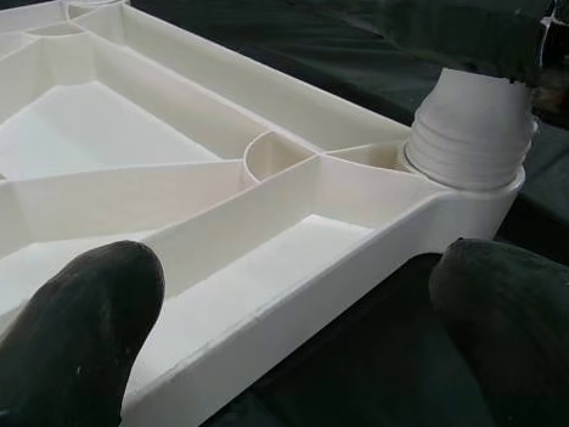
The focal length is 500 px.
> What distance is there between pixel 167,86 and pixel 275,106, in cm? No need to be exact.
6
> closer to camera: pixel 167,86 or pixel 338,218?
pixel 338,218
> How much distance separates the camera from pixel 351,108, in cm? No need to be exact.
23
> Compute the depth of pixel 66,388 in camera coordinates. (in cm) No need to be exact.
6
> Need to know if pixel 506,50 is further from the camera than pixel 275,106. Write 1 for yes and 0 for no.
0
